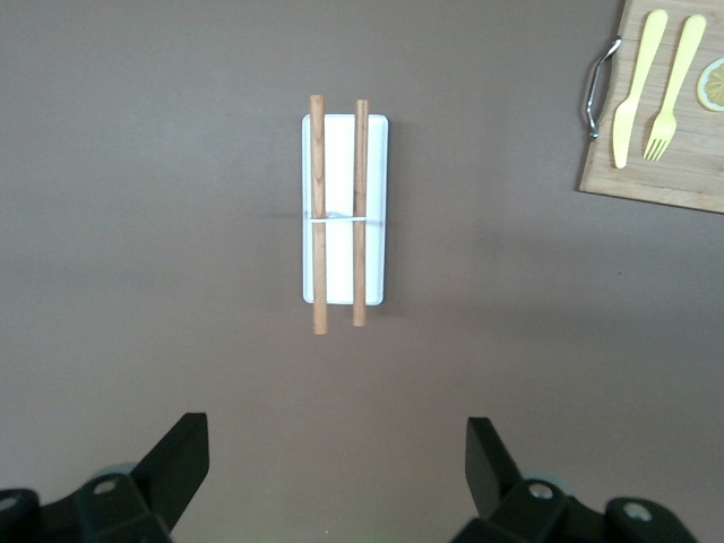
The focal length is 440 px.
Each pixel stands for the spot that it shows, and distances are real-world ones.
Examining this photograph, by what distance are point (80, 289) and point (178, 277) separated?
0.465ft

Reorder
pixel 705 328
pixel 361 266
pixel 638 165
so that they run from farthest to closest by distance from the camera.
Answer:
1. pixel 705 328
2. pixel 638 165
3. pixel 361 266

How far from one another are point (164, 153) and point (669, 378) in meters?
0.737

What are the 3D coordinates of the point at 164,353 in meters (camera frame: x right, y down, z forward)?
(-0.285, 0.109, 0.618)

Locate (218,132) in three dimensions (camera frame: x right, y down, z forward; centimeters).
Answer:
(-18.7, -18.3, 55.6)

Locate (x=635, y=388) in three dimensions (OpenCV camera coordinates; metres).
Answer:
(0.371, 0.154, 0.597)

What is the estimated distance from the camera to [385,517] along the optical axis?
25.77 inches

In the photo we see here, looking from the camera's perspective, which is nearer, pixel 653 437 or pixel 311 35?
pixel 311 35

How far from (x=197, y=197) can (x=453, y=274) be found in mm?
350

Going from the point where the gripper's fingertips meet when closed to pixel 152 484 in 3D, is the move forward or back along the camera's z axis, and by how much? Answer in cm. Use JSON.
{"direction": "back", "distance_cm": 4.9}

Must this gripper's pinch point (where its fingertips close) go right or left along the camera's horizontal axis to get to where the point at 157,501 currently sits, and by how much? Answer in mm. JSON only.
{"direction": "left", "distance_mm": 46}

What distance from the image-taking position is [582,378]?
1.962ft

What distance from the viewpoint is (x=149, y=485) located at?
11.5 centimetres

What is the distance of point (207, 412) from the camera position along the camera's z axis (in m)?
0.634

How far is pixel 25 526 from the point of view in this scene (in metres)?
0.097

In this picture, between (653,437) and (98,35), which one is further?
(653,437)

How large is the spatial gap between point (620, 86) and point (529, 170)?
0.135 m

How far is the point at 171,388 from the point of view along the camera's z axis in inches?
24.76

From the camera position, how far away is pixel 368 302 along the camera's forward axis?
581 millimetres

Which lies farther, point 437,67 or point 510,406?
point 510,406

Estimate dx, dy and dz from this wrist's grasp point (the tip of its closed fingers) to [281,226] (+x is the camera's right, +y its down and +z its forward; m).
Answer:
(-0.100, -0.127, 0.412)

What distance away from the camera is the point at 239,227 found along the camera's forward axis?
579mm

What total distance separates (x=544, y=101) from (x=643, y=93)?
109mm

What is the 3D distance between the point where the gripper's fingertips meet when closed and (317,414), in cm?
48.6

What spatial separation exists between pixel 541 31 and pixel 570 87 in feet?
0.246

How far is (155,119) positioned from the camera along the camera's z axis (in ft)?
1.822

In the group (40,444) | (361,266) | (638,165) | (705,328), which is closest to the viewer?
(361,266)
